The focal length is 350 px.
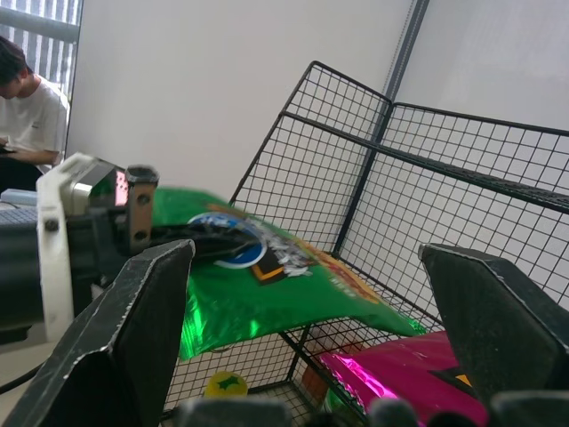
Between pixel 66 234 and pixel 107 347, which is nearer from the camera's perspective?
pixel 107 347

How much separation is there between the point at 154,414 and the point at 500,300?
0.073m

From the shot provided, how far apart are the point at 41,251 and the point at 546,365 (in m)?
0.159

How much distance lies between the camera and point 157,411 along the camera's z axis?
0.239 feet

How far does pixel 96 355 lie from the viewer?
58 millimetres

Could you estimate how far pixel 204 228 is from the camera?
203 millimetres

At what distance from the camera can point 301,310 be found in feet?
0.596

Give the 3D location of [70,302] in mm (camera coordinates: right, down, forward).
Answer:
(-82, 34, 139)

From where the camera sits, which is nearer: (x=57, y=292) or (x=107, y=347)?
(x=107, y=347)

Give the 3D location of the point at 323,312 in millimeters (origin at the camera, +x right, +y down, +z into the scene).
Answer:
(24, 51, 186)

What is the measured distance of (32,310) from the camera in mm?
140

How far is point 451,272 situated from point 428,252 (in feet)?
0.052

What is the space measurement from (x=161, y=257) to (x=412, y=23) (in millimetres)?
878

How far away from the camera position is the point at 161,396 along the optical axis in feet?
0.243

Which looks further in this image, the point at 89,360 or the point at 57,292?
the point at 57,292

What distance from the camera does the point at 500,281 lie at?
71 mm

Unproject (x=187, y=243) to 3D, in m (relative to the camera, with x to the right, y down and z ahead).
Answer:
(-0.025, 0.008, 0.098)

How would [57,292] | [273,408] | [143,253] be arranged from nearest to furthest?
[273,408]
[143,253]
[57,292]

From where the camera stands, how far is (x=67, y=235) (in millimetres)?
145

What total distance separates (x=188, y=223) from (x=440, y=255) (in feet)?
0.470

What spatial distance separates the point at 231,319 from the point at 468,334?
0.105m

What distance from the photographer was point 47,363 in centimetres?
5.9

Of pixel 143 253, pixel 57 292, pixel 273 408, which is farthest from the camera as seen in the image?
pixel 57 292
